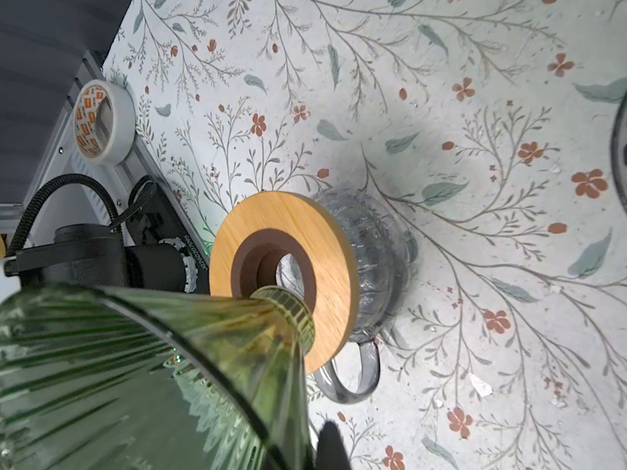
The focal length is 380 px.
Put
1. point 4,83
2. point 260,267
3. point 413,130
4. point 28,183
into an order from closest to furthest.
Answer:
point 260,267, point 413,130, point 4,83, point 28,183

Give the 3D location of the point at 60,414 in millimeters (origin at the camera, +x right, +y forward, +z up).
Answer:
(-72, 108, -48)

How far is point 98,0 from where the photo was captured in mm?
461

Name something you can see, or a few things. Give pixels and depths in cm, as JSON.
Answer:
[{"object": "carafe", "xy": [377, 266], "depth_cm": 24.6}]

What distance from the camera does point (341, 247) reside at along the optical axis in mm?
194

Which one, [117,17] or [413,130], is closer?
[413,130]

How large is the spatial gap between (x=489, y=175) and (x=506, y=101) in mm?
45

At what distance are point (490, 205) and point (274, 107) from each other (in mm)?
198

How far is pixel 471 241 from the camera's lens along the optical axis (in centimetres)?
26.1

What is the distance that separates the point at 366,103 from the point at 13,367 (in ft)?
0.86

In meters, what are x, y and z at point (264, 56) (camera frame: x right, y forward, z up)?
(-0.045, 0.343, 0.153)

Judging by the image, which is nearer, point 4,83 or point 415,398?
point 415,398

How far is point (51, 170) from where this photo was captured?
1.824 ft

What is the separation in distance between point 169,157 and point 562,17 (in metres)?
0.37

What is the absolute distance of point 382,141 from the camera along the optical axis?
290 millimetres

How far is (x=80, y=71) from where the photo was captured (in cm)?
50.9

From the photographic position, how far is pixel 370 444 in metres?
0.31

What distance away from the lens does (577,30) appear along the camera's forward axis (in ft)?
0.73
